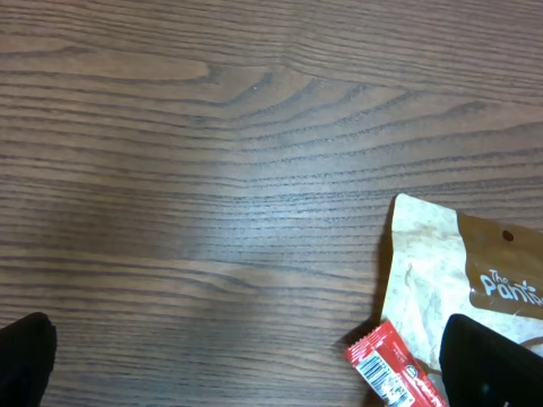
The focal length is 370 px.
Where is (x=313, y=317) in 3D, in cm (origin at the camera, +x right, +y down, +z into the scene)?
(2.6, 7.0, 22.9)

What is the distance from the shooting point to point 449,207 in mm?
250

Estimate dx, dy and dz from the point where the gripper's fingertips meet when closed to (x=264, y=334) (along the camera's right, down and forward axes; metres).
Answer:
(0.004, 0.045, 0.128)

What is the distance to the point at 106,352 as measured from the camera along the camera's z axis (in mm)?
205

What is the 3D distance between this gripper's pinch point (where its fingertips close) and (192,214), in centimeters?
13.3

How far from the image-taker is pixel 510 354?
77mm

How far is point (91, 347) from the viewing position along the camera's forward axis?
20.4cm

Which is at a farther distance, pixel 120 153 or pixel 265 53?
pixel 265 53

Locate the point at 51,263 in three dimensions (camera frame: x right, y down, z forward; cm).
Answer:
(-12.8, 3.5, 20.3)

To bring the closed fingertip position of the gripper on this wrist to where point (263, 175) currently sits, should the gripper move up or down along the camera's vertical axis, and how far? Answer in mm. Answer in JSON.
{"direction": "up", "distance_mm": 51}

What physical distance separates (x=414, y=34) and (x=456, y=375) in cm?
23.4

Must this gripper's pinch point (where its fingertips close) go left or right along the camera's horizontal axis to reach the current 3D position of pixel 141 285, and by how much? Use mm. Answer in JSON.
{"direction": "left", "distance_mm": 68}

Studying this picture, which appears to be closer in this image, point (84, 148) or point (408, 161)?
point (84, 148)

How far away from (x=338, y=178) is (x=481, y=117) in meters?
0.110

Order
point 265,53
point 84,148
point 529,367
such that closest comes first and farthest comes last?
point 529,367
point 84,148
point 265,53

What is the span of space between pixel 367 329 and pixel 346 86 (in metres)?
0.156

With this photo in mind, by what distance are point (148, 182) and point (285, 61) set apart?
11.5 centimetres

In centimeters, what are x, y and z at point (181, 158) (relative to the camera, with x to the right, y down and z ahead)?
(-5.5, -2.7, 22.0)

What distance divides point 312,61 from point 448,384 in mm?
203

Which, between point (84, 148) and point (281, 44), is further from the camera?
point (281, 44)

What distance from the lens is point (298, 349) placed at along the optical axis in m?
0.226

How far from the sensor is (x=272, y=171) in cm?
23.0

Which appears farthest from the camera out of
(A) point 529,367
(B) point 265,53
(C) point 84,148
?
(B) point 265,53

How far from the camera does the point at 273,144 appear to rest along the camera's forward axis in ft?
0.758

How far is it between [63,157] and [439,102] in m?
0.242

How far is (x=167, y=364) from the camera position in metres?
0.211

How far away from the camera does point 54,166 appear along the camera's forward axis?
0.206 meters
